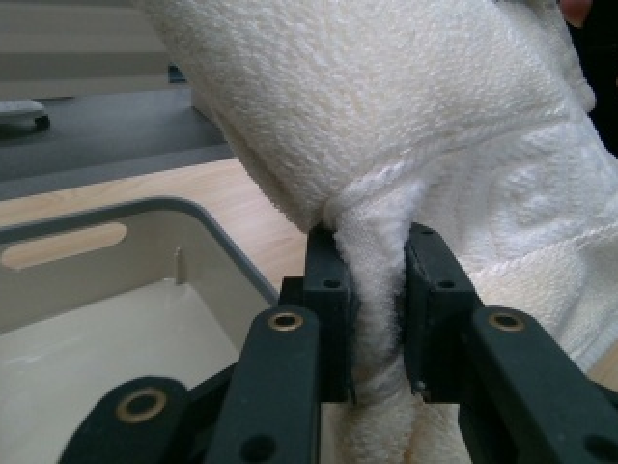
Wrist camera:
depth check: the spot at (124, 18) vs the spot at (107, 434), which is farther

the spot at (124, 18)

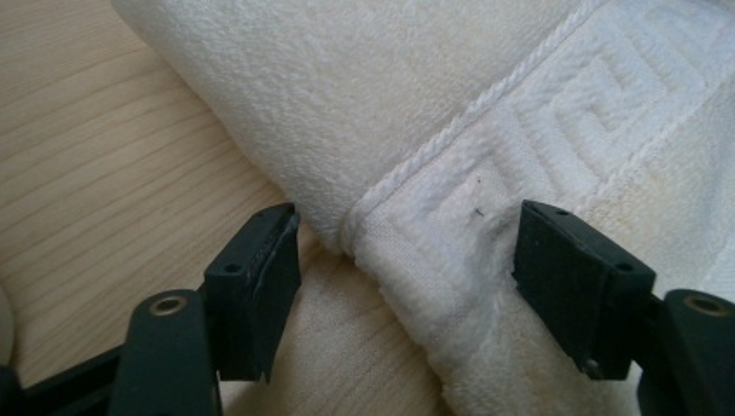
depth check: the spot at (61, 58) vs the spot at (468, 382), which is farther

the spot at (61, 58)

